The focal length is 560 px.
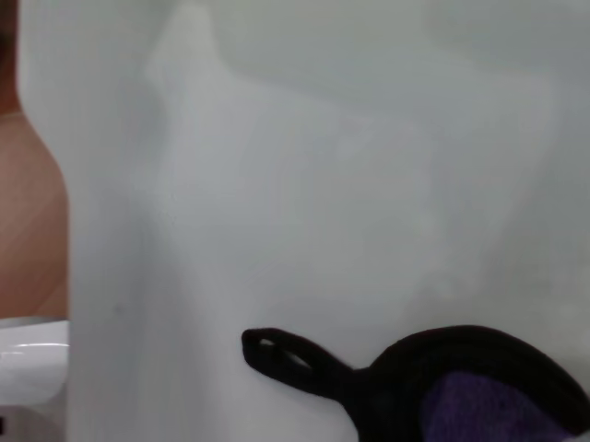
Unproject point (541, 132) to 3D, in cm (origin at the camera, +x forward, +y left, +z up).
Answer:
(23.2, -9.9, 3.7)

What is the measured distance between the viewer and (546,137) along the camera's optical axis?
0.232 meters

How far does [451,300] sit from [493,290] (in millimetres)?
17

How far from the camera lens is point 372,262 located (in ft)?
0.737

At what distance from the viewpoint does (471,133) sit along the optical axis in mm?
235

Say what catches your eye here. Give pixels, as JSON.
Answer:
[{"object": "rag", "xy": [478, 405]}]

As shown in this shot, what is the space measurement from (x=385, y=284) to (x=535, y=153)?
82 millimetres

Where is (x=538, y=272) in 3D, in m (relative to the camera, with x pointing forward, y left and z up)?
(0.218, -0.092, -0.019)

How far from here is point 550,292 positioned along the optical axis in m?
0.216

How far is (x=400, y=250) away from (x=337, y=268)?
0.026 m

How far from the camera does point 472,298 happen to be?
217 mm

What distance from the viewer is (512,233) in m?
0.223

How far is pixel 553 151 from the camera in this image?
23.0cm

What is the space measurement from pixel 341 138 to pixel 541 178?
0.271 feet

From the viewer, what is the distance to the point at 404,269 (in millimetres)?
223
